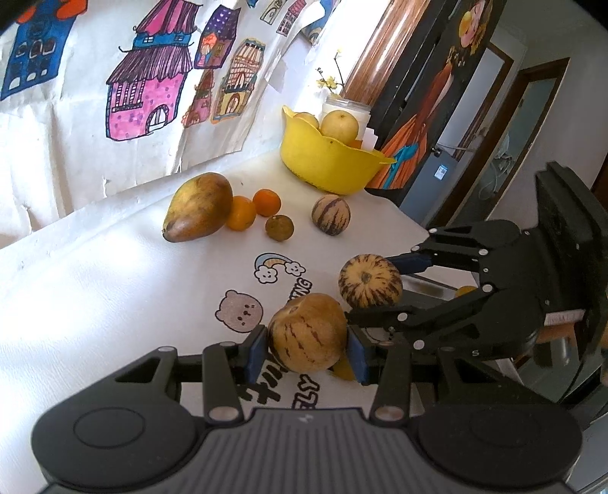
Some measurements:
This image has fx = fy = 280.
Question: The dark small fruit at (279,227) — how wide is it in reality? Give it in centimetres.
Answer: Close to 2.9 cm.

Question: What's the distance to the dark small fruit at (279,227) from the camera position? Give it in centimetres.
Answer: Close to 27.7 cm.

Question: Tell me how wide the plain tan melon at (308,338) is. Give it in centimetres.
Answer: 4.0 cm or so.

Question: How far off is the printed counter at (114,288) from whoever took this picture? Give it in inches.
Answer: Roughly 6.0 in from the viewpoint.

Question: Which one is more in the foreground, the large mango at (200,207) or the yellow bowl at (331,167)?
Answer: I'd say the large mango.

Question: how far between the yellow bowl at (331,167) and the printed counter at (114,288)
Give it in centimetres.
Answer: Best guess: 34.8 cm.

